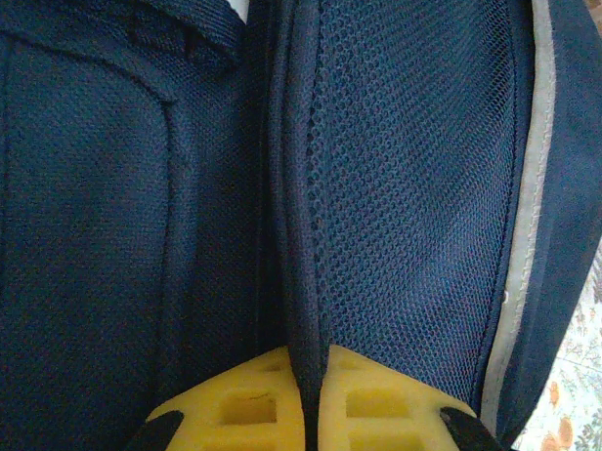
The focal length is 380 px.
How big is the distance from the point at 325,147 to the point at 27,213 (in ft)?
0.239

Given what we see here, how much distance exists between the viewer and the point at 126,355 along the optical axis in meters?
0.098

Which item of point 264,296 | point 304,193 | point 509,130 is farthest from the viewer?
point 509,130

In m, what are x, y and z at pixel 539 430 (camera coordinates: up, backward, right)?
(-0.178, -0.324, 0.207)

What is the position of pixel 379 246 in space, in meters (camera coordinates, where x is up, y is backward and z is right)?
(-0.006, -0.108, 0.022)

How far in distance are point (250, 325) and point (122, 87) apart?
0.073 m

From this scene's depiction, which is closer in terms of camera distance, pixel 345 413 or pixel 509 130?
pixel 345 413

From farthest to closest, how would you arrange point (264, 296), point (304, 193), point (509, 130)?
point (509, 130)
point (264, 296)
point (304, 193)

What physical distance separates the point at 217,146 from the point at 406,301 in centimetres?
7.2

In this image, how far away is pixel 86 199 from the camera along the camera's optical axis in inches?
3.76

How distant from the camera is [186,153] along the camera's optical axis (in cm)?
10.5

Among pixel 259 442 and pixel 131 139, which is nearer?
pixel 259 442

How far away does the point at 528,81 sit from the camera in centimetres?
14.9

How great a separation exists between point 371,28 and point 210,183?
0.204 ft

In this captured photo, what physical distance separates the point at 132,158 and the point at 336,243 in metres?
0.057

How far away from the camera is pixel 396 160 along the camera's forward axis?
0.111m

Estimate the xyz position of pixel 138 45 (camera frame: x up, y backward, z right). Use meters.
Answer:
(0.049, -0.103, -0.044)

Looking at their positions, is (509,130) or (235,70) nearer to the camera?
(235,70)

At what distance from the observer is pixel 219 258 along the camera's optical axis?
10.9cm

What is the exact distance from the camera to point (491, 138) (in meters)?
0.138

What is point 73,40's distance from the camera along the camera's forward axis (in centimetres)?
9.5

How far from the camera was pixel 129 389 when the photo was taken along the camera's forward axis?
0.323 ft

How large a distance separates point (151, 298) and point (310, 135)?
0.060 metres
